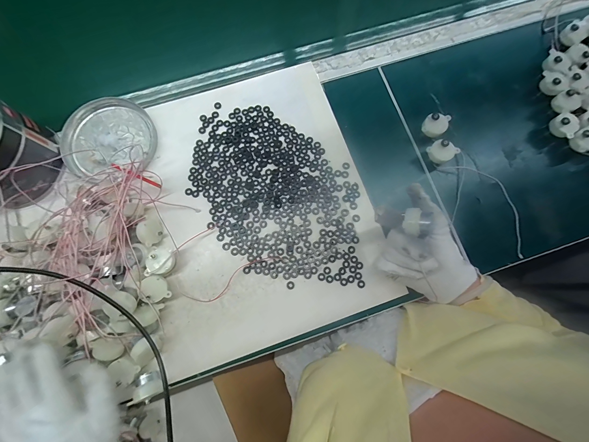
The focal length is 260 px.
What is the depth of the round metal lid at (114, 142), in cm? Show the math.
Edges: (58, 138), (157, 138)
Real size ~ 14.6 cm
Apparent size = 157 - 58 = 99 px
Distance = focal length * real size / apparent size = 260 * 14.6 / 99 = 38.3 cm
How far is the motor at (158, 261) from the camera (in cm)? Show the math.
Edges: (145, 261), (175, 261)
Real size ~ 3.9 cm
Apparent size = 175 - 145 = 30 px
Distance = focal length * real size / apparent size = 260 * 3.9 / 30 = 33.8 cm
